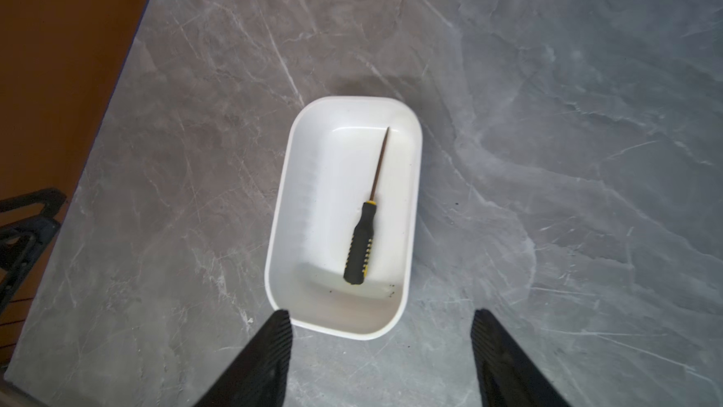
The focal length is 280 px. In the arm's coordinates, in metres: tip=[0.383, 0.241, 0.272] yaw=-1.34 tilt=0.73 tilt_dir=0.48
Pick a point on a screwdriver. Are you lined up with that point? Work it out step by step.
Screwdriver: pixel (355, 270)
Spot straight below the gripper: (431, 260)
Error right in the image ≈ -0.087 m
Error up in the image ≈ -0.009 m
Image right, in the arm's axes = (cos(yaw), sin(yaw)) = (cos(-1.34), sin(-1.34)) = (0.229, -0.973)
Image up, in the arm's axes = (-sin(yaw), cos(yaw)) = (0.973, 0.229)
Move = error right × image right + error up × image up = -0.087 × (0.229, -0.973) + (-0.009) × (0.973, 0.229) = (-0.029, 0.083) m
Target = tip + move = (0.383, 0.241) + (-0.029, 0.083) = (0.354, 0.324) m
Distance to move = √((-0.029)² + 0.083²) = 0.088 m
Lined up (within 0.02 m)? 0.088 ≥ 0.02, so no
